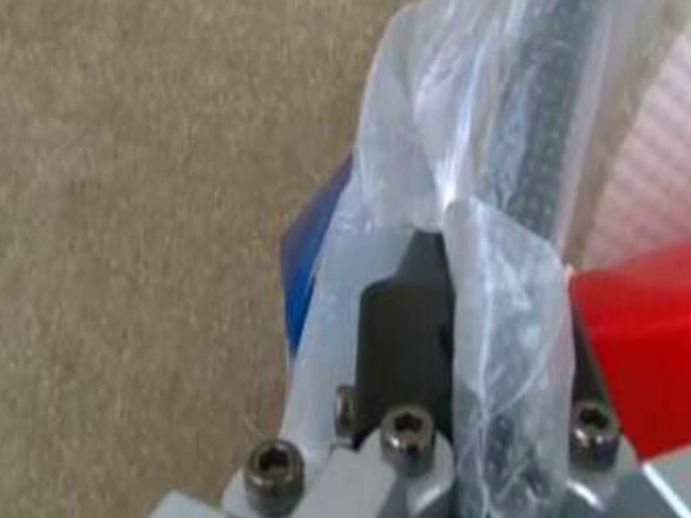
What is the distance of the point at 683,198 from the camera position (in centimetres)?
14.6

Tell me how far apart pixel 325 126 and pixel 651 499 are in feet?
1.342

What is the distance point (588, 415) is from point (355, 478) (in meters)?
0.038

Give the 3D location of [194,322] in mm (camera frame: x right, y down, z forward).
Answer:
(-93, 30, 422)

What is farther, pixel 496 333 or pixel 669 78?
pixel 669 78

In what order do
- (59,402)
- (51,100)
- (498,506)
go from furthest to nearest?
(51,100), (59,402), (498,506)

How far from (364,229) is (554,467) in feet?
0.208

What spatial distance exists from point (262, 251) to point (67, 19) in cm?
17.5

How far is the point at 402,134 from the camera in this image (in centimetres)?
13.9

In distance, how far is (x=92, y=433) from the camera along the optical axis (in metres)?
0.394

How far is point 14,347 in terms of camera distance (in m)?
0.398

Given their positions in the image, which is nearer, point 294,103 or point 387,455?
point 387,455

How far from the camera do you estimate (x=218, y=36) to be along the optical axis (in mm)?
479

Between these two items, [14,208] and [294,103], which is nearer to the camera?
[14,208]

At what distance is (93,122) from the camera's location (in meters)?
0.443

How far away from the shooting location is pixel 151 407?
40.3 centimetres

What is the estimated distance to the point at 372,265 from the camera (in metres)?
0.139

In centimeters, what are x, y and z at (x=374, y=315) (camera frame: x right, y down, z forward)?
(0.5, 0.7, 11.6)

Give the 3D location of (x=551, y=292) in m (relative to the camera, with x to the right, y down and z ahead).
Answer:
(0.031, 0.004, 0.097)

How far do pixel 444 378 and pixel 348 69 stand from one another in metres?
0.405

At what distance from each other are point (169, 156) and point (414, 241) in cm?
34.4

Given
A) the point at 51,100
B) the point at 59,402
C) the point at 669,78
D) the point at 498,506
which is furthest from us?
the point at 51,100

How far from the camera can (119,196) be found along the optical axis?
0.434 m
